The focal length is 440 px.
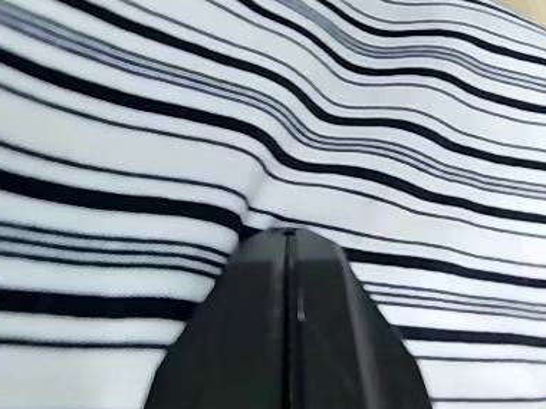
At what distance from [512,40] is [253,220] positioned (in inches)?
5.24

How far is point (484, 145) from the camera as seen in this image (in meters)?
0.15

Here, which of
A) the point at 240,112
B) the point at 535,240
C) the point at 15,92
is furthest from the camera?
the point at 535,240

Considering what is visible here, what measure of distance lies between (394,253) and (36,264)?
0.09m

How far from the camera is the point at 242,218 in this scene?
9.7cm

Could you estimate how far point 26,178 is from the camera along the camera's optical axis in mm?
72

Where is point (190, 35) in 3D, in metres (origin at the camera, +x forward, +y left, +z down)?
(0.101, 0.019, -0.039)

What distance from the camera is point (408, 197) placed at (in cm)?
12.6

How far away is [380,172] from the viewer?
0.12 metres

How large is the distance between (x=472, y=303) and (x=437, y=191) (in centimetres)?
3.3

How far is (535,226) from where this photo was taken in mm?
149

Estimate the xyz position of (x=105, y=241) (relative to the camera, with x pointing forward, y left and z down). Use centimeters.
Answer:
(7.8, 3.1, 0.7)

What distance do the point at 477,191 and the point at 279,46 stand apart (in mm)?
76

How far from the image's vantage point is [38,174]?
0.07 meters

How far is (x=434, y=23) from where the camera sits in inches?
5.84

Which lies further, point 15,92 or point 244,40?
point 244,40

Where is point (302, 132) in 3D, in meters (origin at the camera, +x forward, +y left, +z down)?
(0.114, -0.008, -0.019)

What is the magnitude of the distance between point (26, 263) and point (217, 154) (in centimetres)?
4.5

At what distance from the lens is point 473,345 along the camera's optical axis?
4.91 inches

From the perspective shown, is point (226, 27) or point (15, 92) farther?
point (226, 27)

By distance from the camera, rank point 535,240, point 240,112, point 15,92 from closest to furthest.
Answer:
point 15,92 → point 240,112 → point 535,240
